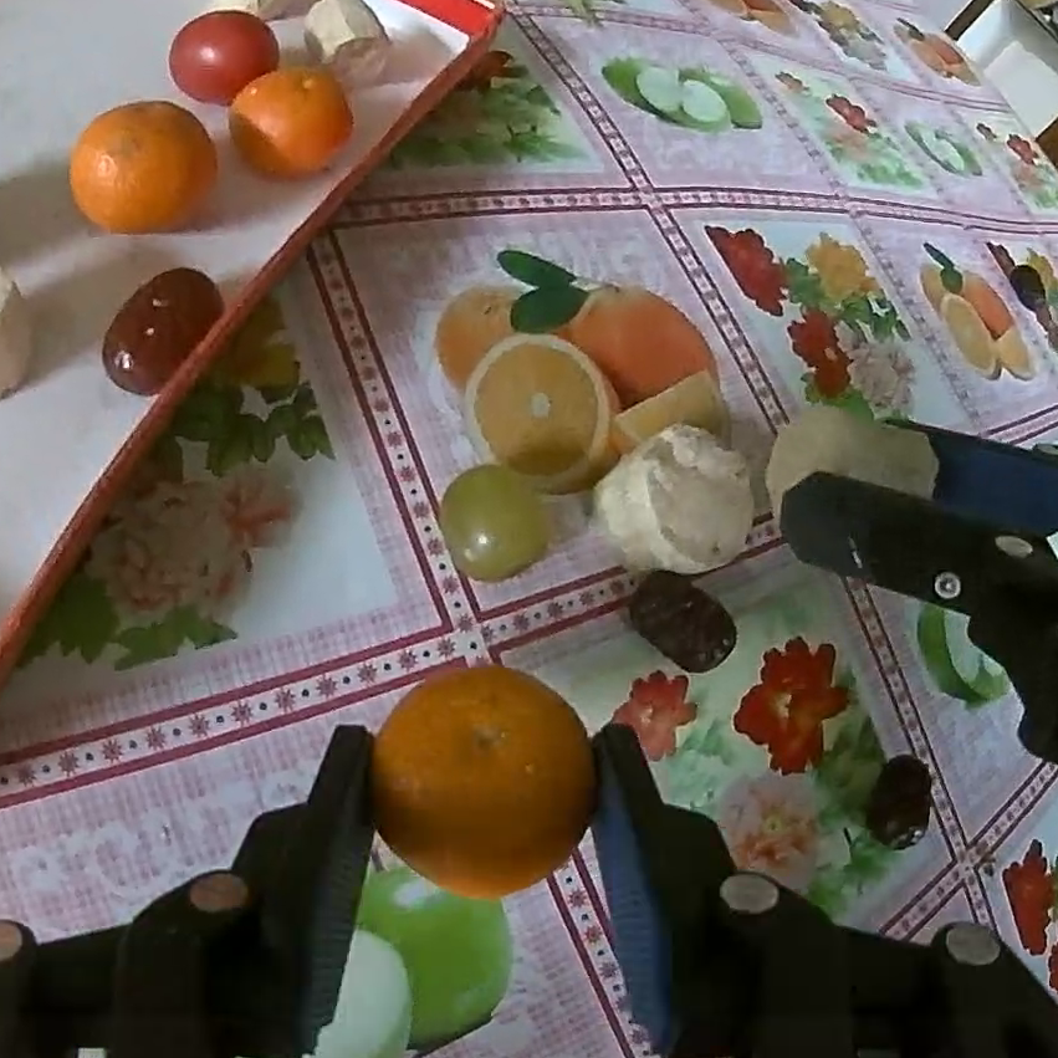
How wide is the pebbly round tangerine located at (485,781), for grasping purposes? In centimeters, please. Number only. 3.3
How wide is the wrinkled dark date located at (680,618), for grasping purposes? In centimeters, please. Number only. 1.8
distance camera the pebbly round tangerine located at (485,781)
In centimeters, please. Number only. 10.2
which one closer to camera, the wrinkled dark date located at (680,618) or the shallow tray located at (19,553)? shallow tray
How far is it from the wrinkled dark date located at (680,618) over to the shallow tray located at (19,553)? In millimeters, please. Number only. 144
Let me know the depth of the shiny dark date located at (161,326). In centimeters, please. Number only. 14.2
